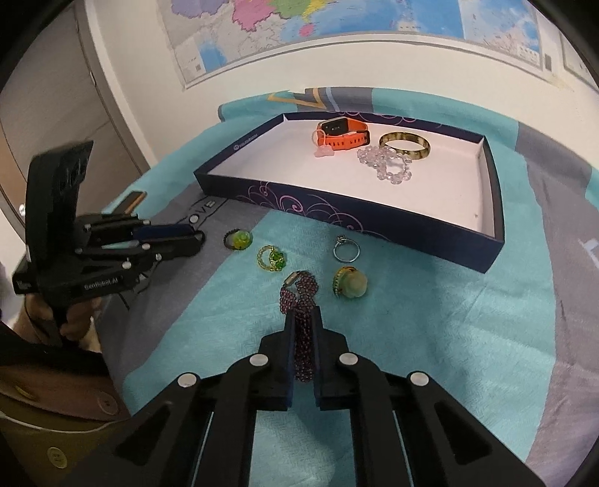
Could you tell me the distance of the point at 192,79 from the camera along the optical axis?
0.493 meters

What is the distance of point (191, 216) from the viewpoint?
0.750 feet

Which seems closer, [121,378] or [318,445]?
[318,445]

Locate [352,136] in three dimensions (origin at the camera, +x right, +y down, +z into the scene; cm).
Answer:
(6.0, -14.1, 23.2)

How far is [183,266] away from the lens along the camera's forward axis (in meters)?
0.184

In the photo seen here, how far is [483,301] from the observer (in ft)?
0.349

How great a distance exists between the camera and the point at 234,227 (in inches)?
7.92

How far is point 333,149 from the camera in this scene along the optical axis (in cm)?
24.5

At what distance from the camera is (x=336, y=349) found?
0.284ft

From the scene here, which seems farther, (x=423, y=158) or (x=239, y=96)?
(x=239, y=96)

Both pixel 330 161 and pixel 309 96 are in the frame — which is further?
pixel 309 96

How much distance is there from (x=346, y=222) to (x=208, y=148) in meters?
0.351

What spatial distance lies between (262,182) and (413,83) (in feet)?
1.053

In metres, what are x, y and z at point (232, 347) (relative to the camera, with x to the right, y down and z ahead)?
(-0.042, 0.054, 0.129)

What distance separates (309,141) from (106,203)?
1.335 meters

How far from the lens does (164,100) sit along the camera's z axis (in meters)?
0.637

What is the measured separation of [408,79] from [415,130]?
143 mm
